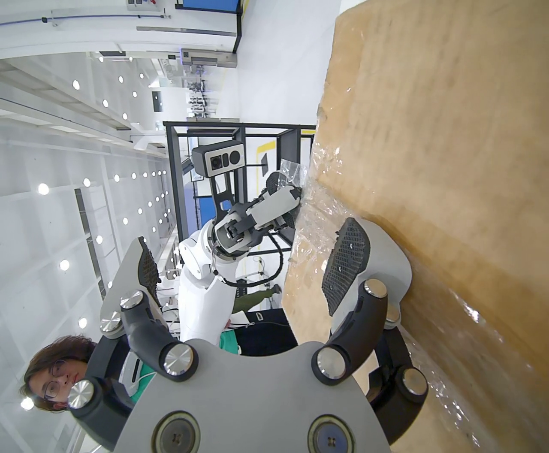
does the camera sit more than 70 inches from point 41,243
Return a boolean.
true
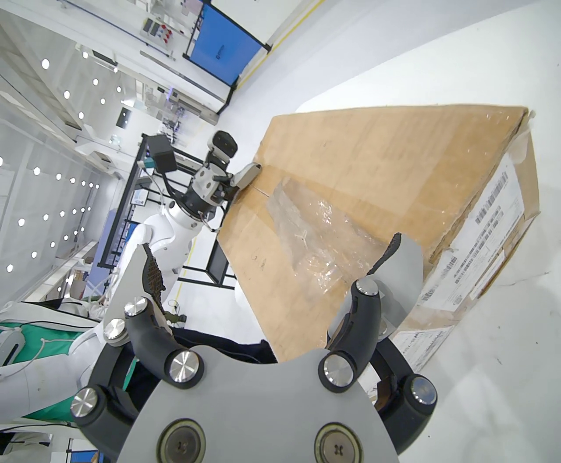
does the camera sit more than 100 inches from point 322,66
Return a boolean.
false
